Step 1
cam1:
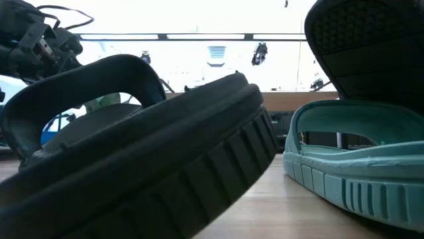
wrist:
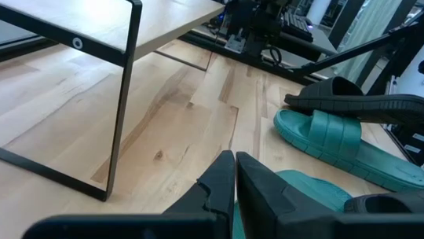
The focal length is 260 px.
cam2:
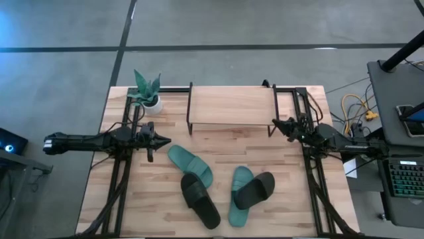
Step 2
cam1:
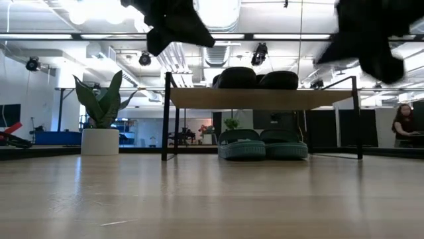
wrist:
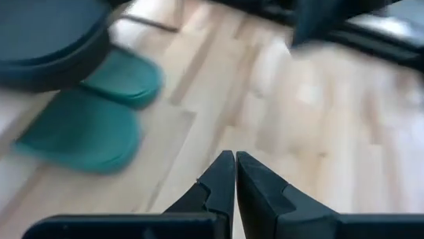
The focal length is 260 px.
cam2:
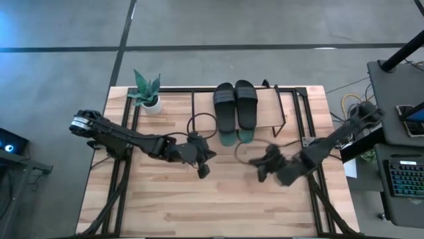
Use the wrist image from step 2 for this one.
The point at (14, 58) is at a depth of 12.4 centimeters.
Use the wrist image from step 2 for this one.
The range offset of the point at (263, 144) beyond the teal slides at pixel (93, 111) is 4.8 centimeters.
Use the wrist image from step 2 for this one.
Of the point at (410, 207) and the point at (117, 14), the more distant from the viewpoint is the point at (410, 207).
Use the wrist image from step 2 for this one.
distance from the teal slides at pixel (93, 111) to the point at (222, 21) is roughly 30.1 centimeters
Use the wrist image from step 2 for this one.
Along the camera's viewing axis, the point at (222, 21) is 47.6 centimeters out.
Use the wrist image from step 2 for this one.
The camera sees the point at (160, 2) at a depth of 47.6 centimeters.
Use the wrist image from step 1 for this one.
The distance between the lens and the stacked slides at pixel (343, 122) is 43.4 centimeters.
